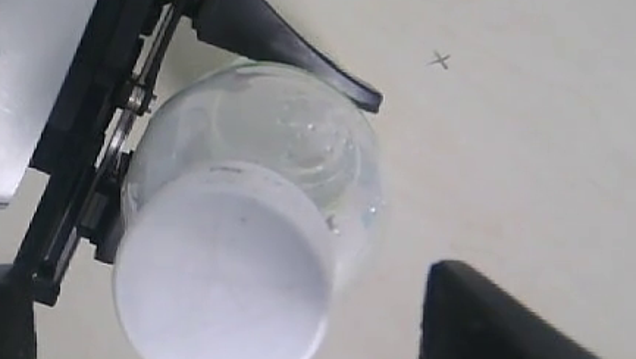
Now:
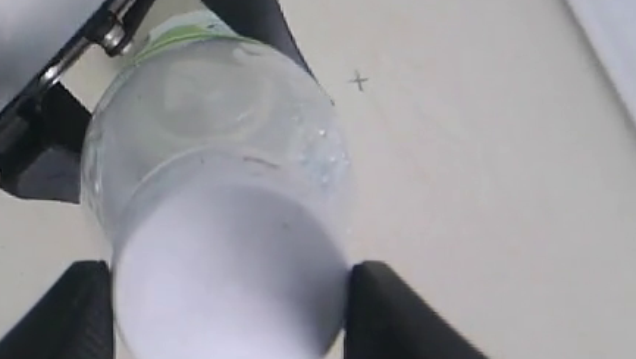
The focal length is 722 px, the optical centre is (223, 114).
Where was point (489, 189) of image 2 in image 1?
[623, 129]
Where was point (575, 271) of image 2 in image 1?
out of view
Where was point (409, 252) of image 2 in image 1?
[554, 220]
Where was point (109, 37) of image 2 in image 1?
[132, 99]
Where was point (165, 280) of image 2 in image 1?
[150, 292]
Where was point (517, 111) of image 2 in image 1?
[626, 39]
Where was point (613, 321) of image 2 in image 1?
out of view
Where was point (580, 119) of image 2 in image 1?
out of view
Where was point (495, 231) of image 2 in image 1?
out of view
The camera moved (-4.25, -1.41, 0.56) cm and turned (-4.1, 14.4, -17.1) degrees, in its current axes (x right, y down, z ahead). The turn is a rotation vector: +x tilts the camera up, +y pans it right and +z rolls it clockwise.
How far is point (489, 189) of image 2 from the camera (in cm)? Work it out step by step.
Match in image 1: (623, 129)
Lens distortion: small
Without the rotation = (623, 129) rotated by (4.1, -14.4, 17.1) degrees = (400, 159)
Shift in x = 400 - 489 = -89 px
Pixels from centre = 400 - 223 = 177 px
Depth = (focal length * move right - pixels from centre * move ahead) / shift = (722 * (-4.25) - 177 * 0.56) / (-89) = (-3068.5 - 99.12) / (-89) = -3167.62 / (-89) = 35.6 cm
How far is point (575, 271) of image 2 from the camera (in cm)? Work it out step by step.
Match in image 1: out of view, so can't triangulate
Estimated depth ~ 34.9 cm
